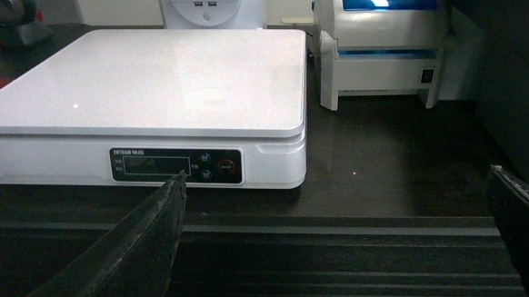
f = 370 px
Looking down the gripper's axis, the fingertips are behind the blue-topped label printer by 39.3 cm.
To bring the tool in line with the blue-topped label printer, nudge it right.
